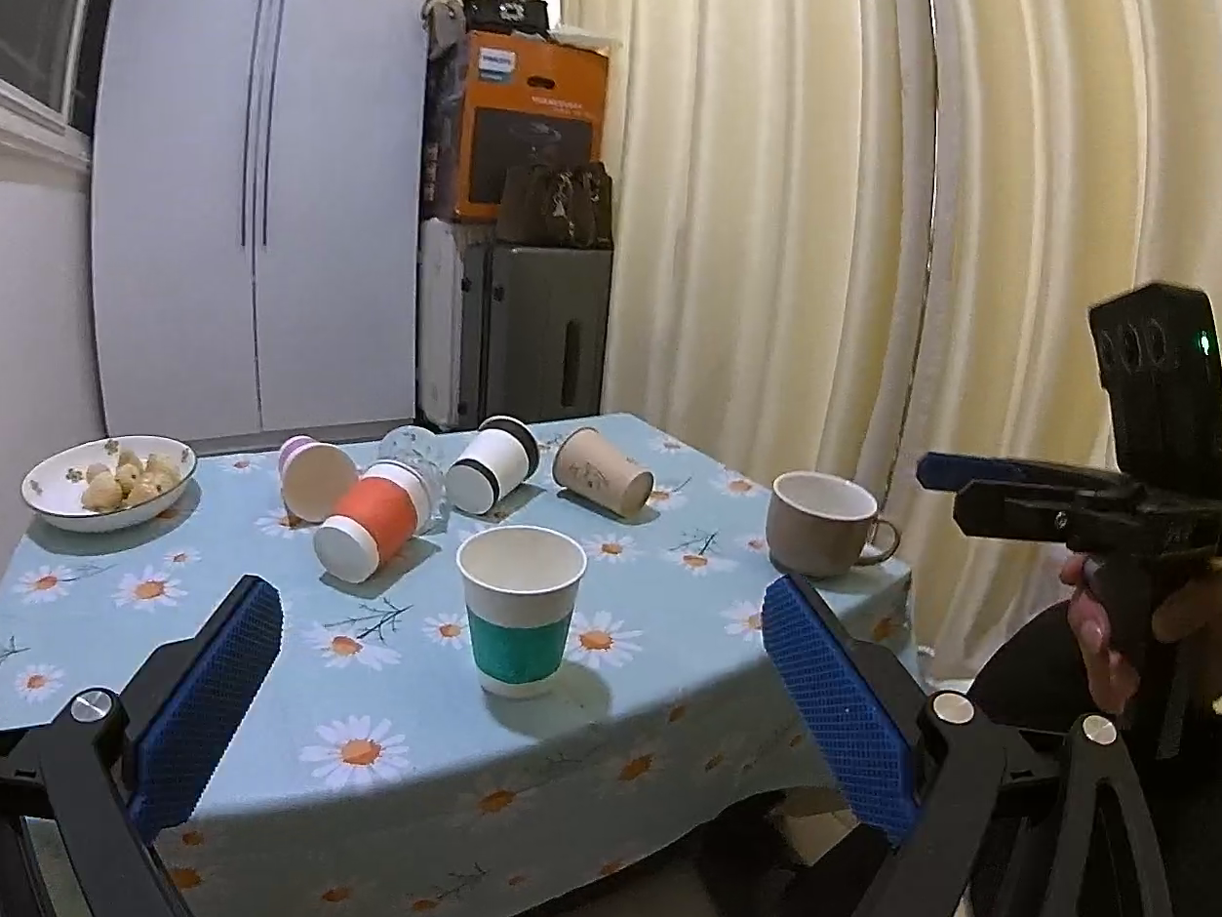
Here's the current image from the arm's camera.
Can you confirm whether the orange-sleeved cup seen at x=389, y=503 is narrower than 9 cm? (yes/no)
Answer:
yes
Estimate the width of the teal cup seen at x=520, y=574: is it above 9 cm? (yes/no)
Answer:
no
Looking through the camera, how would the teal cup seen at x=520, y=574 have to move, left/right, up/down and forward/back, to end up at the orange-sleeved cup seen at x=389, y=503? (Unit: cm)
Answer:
10.6 cm left; 2.7 cm up; 10.9 cm forward
